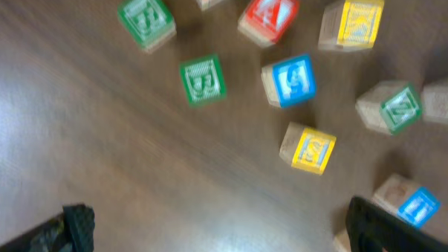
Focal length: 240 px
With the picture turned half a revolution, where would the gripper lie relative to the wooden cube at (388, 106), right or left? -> right
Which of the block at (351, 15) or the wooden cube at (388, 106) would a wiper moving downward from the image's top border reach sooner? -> the block
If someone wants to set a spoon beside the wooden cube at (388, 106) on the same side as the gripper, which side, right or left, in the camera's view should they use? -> left
